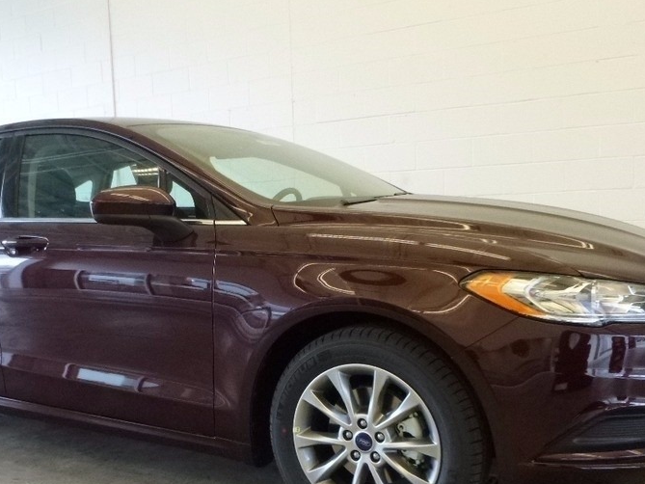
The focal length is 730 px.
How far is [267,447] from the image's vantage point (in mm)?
2283

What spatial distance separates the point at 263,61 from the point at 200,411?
13.5 ft

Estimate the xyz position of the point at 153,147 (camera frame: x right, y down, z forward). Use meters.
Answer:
(-0.58, -0.32, 2.49)

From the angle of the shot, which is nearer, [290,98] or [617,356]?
[617,356]

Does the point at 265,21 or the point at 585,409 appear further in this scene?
the point at 265,21

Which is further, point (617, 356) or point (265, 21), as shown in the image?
point (265, 21)

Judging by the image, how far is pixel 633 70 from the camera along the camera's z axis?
4641 millimetres

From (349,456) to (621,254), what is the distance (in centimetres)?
92

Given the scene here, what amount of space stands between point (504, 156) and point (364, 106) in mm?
1093

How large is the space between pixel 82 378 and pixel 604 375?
1.66 metres

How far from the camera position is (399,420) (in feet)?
6.52

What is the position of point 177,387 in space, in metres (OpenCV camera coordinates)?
(-0.47, 0.47, 2.30)

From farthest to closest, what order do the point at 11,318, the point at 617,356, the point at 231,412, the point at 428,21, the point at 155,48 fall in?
the point at 155,48
the point at 428,21
the point at 11,318
the point at 231,412
the point at 617,356

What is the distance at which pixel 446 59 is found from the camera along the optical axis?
5140 mm

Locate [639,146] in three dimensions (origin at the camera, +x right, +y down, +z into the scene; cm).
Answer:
(191, -57, 467)

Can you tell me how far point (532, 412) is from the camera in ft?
6.13

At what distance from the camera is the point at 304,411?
2.11 meters

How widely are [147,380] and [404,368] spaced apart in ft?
2.94

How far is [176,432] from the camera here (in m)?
2.33

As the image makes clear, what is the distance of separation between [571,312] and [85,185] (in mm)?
1734

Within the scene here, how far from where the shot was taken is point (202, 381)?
88.8 inches

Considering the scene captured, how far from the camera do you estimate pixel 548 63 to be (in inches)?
191

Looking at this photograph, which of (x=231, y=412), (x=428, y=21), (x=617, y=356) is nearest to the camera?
(x=617, y=356)
